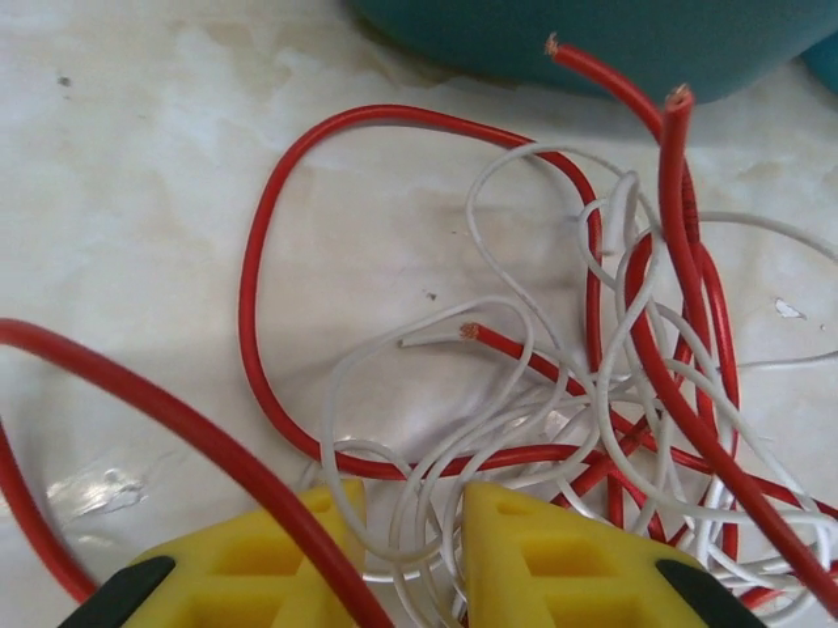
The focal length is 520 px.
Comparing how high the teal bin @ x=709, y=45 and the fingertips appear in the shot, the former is higher.
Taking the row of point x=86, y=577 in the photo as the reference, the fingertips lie above it.
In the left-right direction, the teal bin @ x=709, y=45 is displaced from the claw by 0.067 m to the right.
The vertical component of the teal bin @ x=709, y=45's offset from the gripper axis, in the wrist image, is 0.077 m up.
